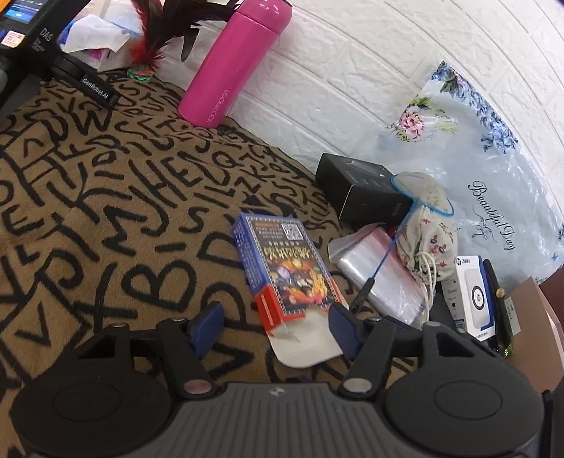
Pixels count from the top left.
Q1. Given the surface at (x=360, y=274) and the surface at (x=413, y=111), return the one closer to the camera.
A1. The surface at (x=360, y=274), it seems.

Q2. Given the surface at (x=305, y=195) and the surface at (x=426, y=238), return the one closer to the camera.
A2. The surface at (x=426, y=238), it seems.

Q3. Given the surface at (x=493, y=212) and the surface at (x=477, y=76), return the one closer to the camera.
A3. The surface at (x=477, y=76), it seems.

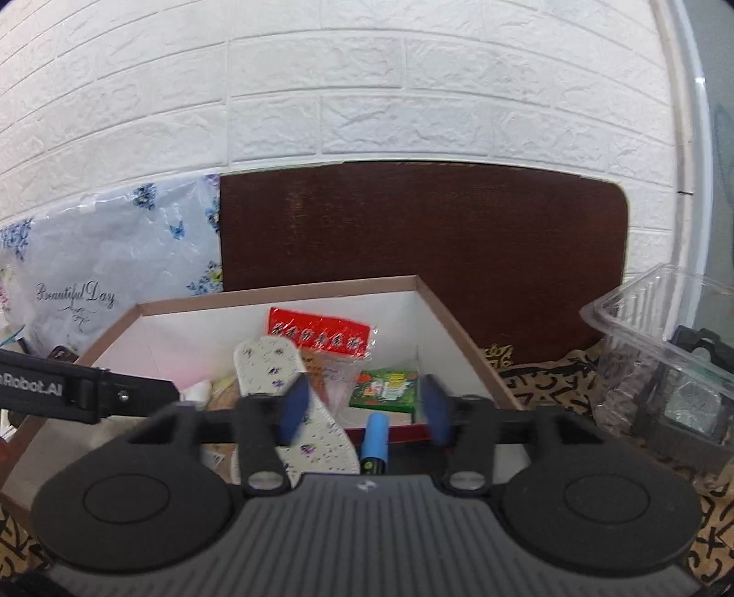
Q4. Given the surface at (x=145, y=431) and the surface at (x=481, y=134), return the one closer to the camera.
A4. The surface at (x=145, y=431), it seems.

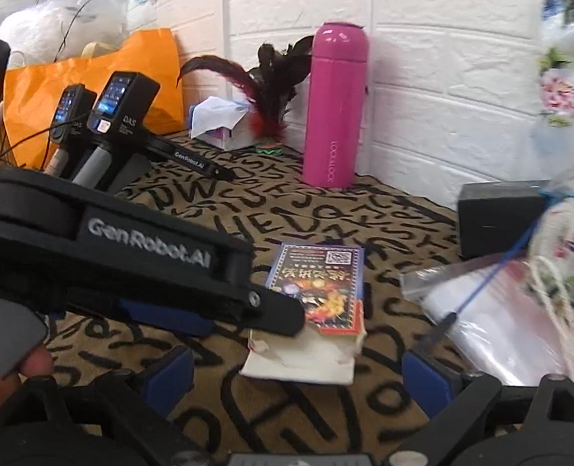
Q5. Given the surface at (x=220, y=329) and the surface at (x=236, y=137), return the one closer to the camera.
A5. The surface at (x=220, y=329), it seems.

